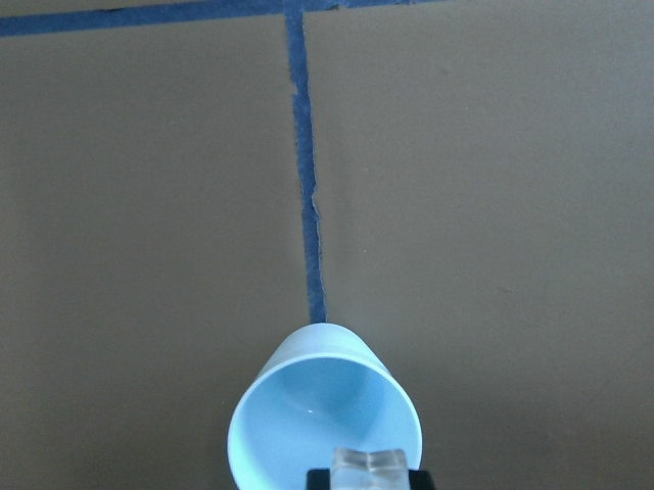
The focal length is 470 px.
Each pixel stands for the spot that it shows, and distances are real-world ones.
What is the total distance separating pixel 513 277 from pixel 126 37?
0.248 metres

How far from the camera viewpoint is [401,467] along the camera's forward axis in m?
0.145

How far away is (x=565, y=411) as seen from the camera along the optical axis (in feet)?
0.903

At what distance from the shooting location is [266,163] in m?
0.258

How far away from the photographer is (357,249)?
264 mm

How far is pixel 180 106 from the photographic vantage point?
0.254m

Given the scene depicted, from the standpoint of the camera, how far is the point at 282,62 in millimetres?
253

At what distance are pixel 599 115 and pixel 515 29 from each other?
0.066 meters

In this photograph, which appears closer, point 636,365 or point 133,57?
point 133,57

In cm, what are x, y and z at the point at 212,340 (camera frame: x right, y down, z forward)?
(-6.6, 5.5, 26.7)

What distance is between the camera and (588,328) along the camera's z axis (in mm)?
271

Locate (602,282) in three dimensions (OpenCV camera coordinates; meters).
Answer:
(0.156, 0.022, 0.268)

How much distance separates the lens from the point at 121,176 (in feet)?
0.844

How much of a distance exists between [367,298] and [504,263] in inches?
3.13

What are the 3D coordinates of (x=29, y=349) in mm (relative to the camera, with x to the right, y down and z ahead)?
(-169, 60, 266)

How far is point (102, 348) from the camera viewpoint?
0.875 ft

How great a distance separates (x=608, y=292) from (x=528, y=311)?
47mm

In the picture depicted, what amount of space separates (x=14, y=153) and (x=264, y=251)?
14.4 cm

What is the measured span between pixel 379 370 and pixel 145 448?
16.7cm
